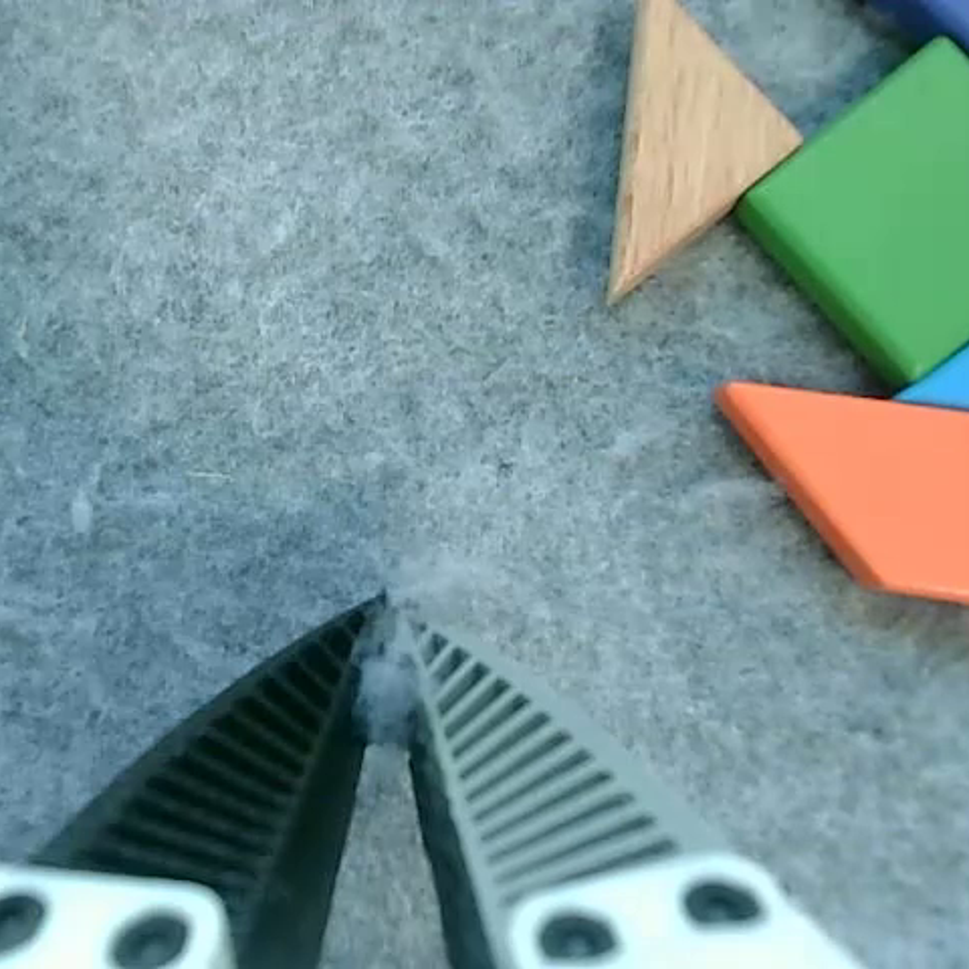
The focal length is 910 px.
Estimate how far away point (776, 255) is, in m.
0.13
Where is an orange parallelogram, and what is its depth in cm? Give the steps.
Location: (921, 495)
Edges: (877, 587), (901, 405)
Size in the image = sqrt((901 - 877)^2 + (587 - 405)^2) = 184 px
Actual size: about 2.4 cm
Depth = focal length * actual size / size in the image = 910 * 2.4 / 184 = 11.9 cm
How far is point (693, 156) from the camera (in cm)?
12.7
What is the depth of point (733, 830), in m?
0.13
